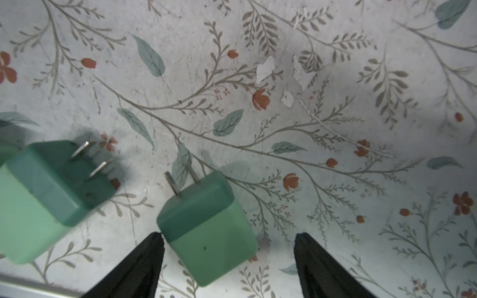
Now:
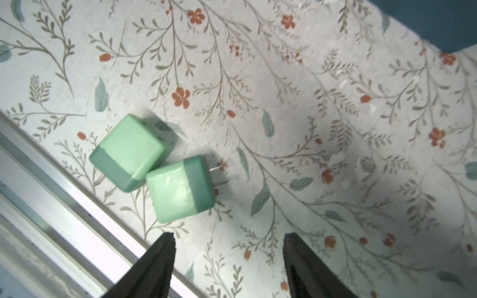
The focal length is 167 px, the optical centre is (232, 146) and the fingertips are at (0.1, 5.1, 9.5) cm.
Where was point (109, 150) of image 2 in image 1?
out of view
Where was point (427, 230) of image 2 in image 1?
[405, 116]
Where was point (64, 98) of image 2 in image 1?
out of view
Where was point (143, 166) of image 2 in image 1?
out of view
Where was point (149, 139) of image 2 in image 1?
out of view
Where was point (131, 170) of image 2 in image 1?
out of view
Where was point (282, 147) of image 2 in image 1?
[184, 83]
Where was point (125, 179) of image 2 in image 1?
out of view
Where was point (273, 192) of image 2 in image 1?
[194, 150]
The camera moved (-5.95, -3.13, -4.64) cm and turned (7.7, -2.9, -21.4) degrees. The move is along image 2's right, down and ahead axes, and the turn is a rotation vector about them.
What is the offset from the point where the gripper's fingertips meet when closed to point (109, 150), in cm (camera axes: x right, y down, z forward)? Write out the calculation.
In image 1: out of view, so can't triangulate
Depth: about 12.6 cm
Right of the camera = (x - centre x) * depth / focal length = (109 - 232) * 12.6 / 167 = -9.3 cm
Down from the camera = (y - centre y) * depth / focal length = (150 - 146) * 12.6 / 167 = 0.3 cm
From the fingertips = (right, down, depth) - fingertips = (-9.3, 0.3, 12.6) - (0.1, 5.1, 9.5) = (-9.4, -4.8, 3.1) cm
If I closed now, would that point be between the fingertips? no
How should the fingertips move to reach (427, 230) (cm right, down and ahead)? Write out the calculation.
In image 1: (405, 116)
Lens distortion: small, but non-square pixels can throw off triangulation
Depth: about 16.1 cm
Right of the camera: about 18.9 cm
Down from the camera: about 7.5 cm
From the fingertips = (right, down, depth) - fingertips = (18.9, 7.5, 16.1) - (0.1, 5.1, 9.5) = (18.8, 2.4, 6.6) cm
If I closed now, would that point be between the fingertips? no
